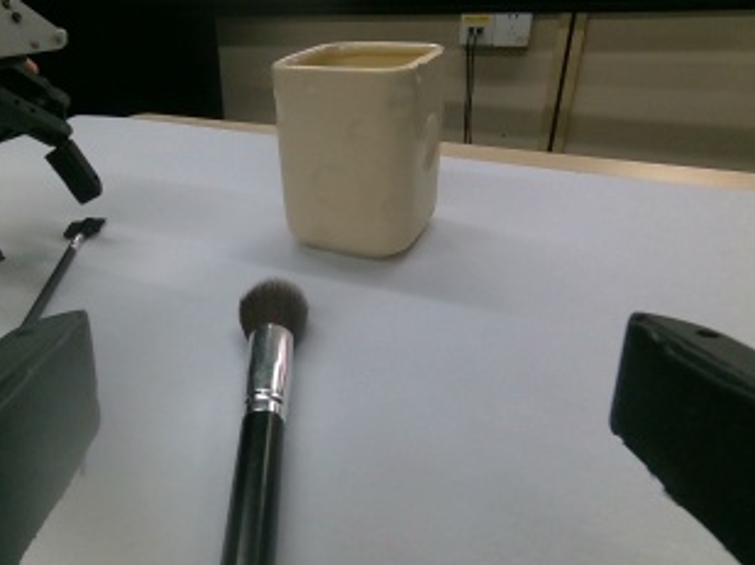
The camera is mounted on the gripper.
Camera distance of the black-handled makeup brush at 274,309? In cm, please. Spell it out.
Twenty-four centimetres

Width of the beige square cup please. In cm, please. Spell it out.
Nine centimetres

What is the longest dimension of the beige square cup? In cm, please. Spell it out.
Thirteen centimetres

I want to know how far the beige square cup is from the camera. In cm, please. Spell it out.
Twenty-six centimetres

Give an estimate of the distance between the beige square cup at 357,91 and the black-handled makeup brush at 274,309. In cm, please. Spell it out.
Twelve centimetres

